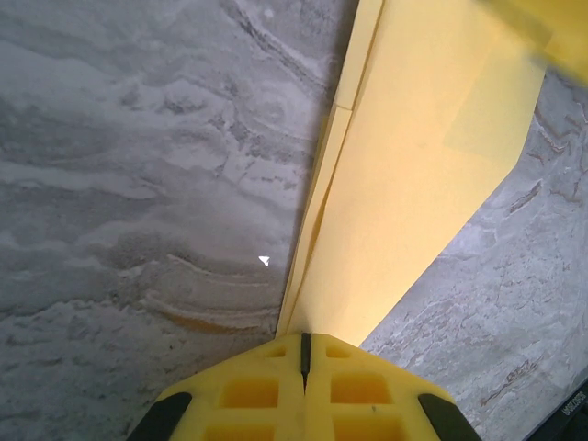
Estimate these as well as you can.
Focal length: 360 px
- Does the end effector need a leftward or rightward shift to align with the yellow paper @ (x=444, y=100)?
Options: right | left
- right
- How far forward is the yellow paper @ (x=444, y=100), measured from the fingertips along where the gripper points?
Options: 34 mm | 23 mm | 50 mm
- 34 mm
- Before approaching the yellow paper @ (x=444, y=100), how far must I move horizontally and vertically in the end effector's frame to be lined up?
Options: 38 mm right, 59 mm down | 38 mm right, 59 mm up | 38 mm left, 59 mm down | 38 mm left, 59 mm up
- 38 mm right, 59 mm up
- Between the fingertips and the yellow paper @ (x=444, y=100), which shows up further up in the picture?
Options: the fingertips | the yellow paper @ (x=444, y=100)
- the yellow paper @ (x=444, y=100)
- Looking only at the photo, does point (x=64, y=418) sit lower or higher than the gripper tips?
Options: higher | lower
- lower
